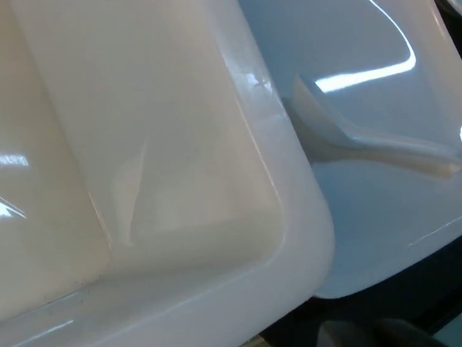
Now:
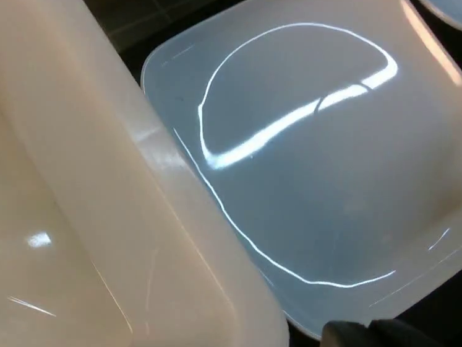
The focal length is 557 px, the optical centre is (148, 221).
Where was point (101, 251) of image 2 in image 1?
[96, 155]
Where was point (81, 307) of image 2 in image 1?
[59, 216]
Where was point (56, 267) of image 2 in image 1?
[38, 167]
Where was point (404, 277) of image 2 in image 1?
[384, 249]
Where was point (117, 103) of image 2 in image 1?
out of view
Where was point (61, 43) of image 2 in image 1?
out of view
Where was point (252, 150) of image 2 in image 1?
hidden
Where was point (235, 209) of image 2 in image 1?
hidden
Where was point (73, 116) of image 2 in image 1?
out of view
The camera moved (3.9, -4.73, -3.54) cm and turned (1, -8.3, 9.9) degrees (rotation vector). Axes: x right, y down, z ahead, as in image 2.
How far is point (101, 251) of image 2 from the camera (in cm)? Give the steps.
Match in image 1: (96, 155)
Lens distortion: small
Corrected for the turn = (96, 155) rotated by (-1, 8.3, -9.9) degrees = (167, 168)
Parallax in y = 168 − 251 = -83 px
Pixels from centre = 168 − 221 = -53 px
Depth = (focal length × move down − pixels from centre × move ahead) / parallax = (557 × (-4.73) − (-53) × (-3.54)) / (-83) = (-2634.61 − 187.62) / (-83) = -2822.23 / (-83) = 34.0 cm
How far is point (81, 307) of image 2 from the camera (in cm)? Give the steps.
Match in image 1: (59, 216)
Lens distortion: small
Corrected for the turn = (59, 216) rotated by (-1, 8.3, -9.9) degrees = (141, 234)
Parallax in y = 234 − 307 = -73 px
Pixels from centre = 234 − 221 = 13 px
Depth = (focal length × move down − pixels from centre × move ahead) / parallax = (557 × (-4.73) − 13 × (-3.54)) / (-73) = (-2634.61 − (-46.02)) / (-73) = -2588.59 / (-73) = 35.5 cm
